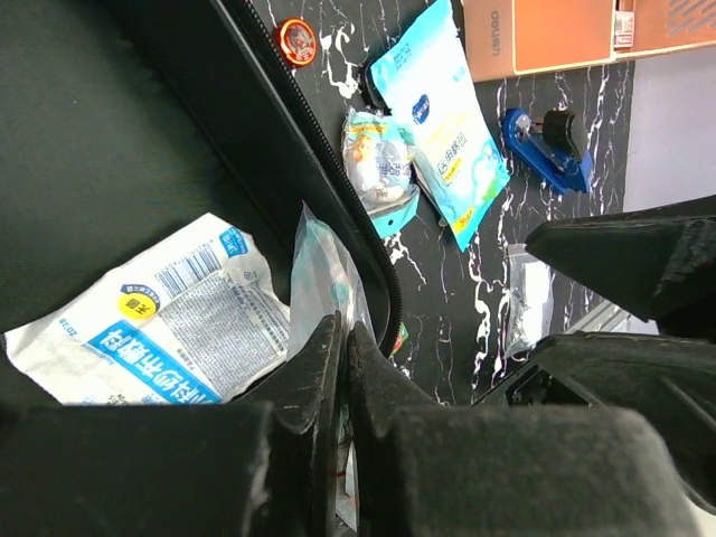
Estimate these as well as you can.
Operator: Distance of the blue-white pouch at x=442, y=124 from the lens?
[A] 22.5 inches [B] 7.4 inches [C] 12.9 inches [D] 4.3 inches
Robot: [C] 12.9 inches
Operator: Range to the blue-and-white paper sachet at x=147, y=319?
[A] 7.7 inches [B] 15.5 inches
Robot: [A] 7.7 inches
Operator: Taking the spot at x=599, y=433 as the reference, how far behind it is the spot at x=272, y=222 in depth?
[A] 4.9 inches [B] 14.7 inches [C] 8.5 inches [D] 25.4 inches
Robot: [C] 8.5 inches
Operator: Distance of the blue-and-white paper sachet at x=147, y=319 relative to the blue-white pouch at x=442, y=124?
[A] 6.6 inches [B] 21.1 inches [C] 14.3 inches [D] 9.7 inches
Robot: [D] 9.7 inches
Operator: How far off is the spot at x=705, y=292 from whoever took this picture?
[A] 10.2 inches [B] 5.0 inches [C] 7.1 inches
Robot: [C] 7.1 inches
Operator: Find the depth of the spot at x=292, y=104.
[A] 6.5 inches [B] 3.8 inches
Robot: [A] 6.5 inches
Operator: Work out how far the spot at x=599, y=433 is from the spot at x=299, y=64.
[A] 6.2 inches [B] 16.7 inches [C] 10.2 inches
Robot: [C] 10.2 inches
